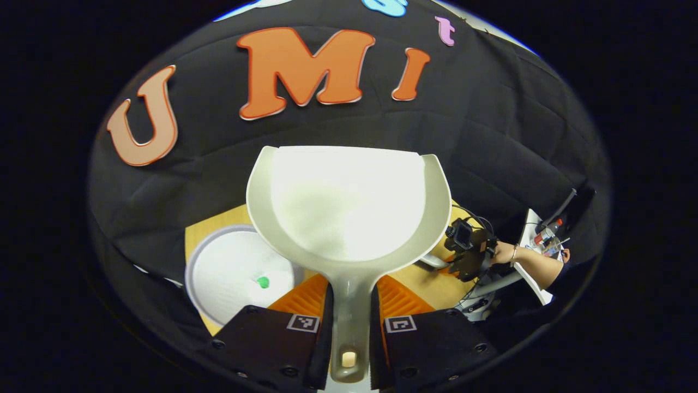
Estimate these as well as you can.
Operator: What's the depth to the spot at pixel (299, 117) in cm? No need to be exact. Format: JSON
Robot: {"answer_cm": 39}
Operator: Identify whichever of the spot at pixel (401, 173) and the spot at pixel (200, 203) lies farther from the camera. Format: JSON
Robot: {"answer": "spot at pixel (200, 203)"}
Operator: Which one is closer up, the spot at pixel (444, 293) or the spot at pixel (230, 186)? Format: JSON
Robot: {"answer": "spot at pixel (444, 293)"}
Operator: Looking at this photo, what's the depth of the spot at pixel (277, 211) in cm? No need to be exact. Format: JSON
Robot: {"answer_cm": 16}
